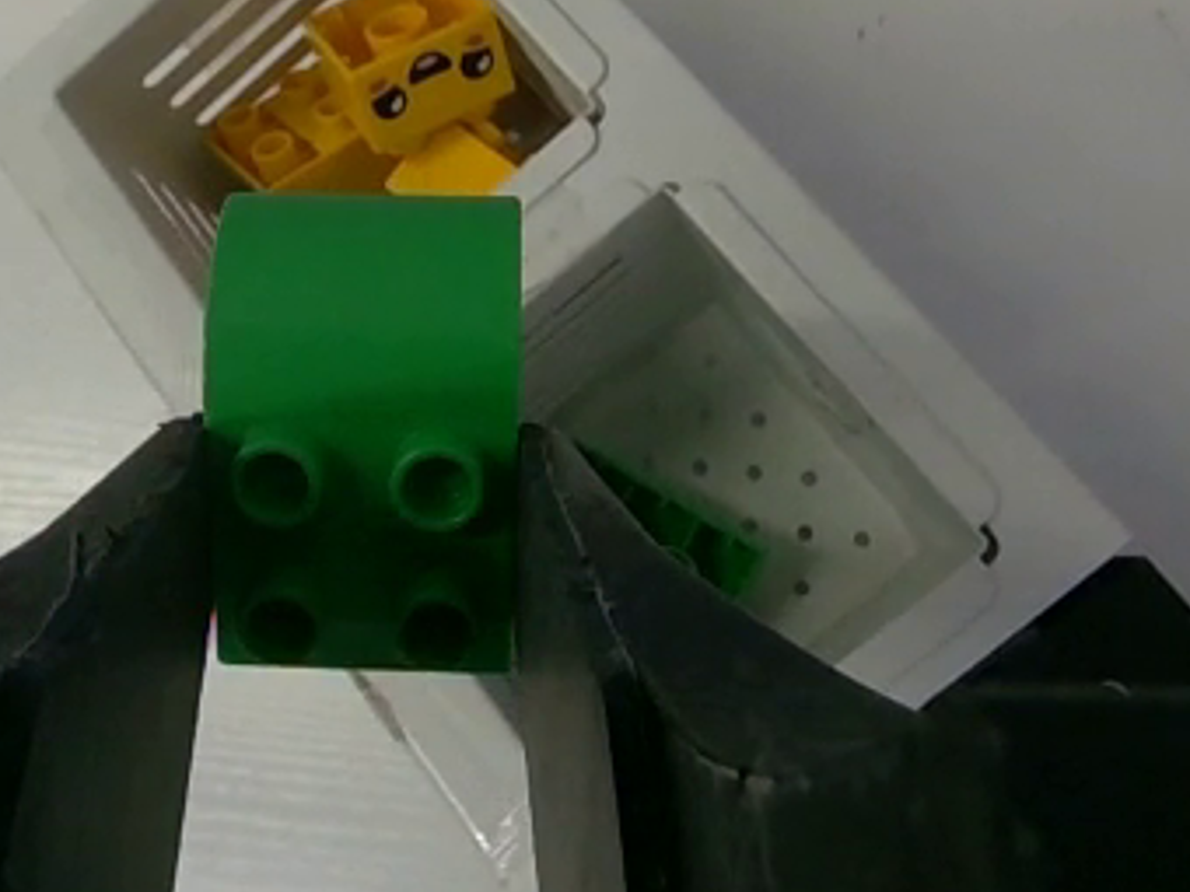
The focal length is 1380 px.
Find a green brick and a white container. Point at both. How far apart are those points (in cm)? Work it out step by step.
Green brick: at (365, 344), depth ~ 13.6 cm
White container: at (754, 418), depth ~ 31.7 cm
Gap in the image plane ~ 8.7 cm
Depth gap = 31.7 - 13.6 = 18.1 cm
Distance = sqrt(gap in the image plane**2 + depth gap**2) = sqrt(8.7**2 + 18.1**2) = 20.1 cm
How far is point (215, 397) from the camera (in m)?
0.137
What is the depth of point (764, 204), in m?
0.220
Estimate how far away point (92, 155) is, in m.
0.256
